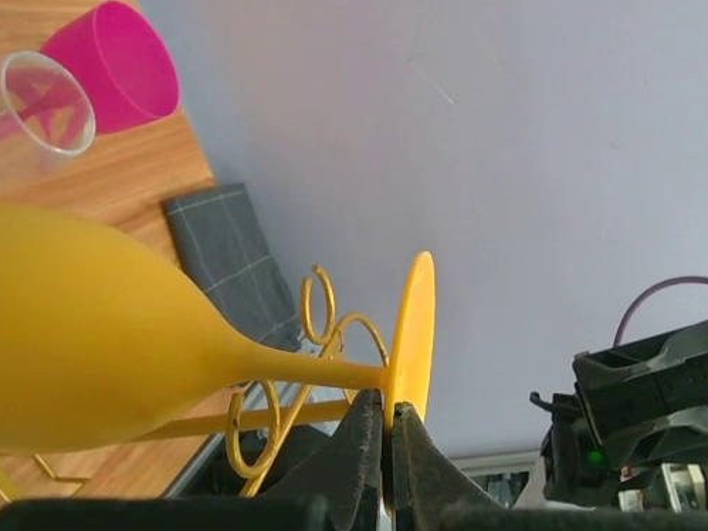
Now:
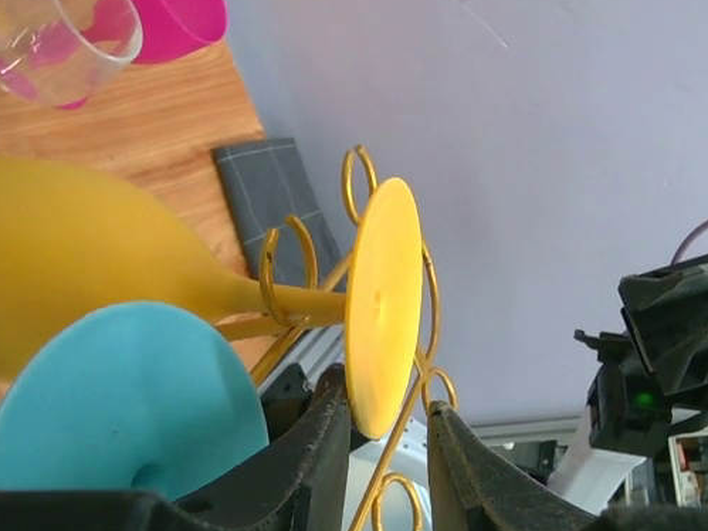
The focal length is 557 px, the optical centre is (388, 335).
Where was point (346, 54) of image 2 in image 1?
[296, 104]
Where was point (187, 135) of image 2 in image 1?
[136, 189]
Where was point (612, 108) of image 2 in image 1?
[552, 164]
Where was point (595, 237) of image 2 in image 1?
[539, 283]
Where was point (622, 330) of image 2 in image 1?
[566, 368]
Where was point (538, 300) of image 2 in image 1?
[486, 341]
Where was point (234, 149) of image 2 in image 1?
[185, 200]
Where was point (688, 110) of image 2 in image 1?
[622, 167]
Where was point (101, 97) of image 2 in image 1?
hidden
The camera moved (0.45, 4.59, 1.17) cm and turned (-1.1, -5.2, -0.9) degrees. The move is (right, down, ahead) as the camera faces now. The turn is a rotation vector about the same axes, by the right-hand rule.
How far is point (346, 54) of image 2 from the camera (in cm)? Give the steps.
Match in image 1: (296, 104)
Lens distortion: small
Corrected for the turn = (296, 104) rotated by (1.1, 5.2, 0.9) degrees = (350, 93)
Parallax in y = 93 - 54 = 39 px
Pixels from centre = 93 - 335 = -242 px
Depth = (focal length * move down - pixels from centre * move ahead) / parallax = (557 * 4.59 - (-242) * 1.17) / 39 = (2556.63 - (-283.14)) / 39 = 2839.77 / 39 = 72.8 cm
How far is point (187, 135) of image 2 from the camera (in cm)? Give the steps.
Match in image 1: (136, 189)
Lens distortion: small
Corrected for the turn = (136, 189) rotated by (1.1, 5.2, 0.9) degrees = (196, 179)
Parallax in y = 179 - 135 = 44 px
Pixels from centre = 179 - 335 = -156 px
Depth = (focal length * move down - pixels from centre * move ahead) / parallax = (557 * 4.59 - (-156) * 1.17) / 44 = (2556.63 - (-182.52)) / 44 = 2739.15 / 44 = 62.3 cm
